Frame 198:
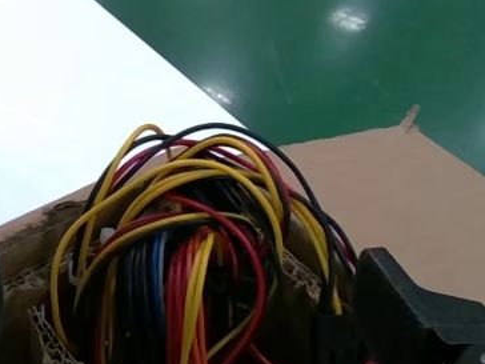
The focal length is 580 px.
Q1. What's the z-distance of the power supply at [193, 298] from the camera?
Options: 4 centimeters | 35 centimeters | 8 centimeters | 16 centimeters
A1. 16 centimeters

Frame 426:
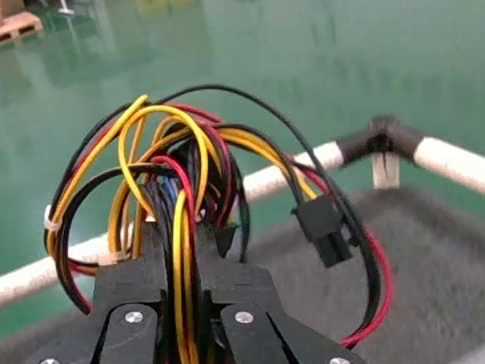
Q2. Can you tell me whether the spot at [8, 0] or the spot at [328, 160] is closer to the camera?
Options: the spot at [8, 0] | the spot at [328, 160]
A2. the spot at [328, 160]

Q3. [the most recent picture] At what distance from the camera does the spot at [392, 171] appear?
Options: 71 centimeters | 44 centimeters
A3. 71 centimeters

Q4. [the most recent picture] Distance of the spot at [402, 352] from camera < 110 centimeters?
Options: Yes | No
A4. Yes

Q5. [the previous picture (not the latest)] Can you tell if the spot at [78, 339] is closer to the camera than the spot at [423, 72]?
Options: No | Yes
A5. Yes

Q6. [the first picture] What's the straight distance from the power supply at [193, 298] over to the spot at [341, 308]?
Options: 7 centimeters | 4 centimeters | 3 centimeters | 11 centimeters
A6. 4 centimeters

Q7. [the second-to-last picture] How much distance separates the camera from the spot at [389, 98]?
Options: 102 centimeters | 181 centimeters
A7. 181 centimeters

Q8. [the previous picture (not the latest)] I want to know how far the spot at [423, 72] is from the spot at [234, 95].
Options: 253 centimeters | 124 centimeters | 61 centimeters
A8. 61 centimeters

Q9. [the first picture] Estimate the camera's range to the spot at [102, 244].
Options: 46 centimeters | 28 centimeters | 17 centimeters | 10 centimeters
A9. 17 centimeters

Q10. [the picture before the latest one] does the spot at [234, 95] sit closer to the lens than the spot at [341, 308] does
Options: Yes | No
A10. No

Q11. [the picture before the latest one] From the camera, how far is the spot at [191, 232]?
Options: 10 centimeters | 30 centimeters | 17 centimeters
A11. 17 centimeters

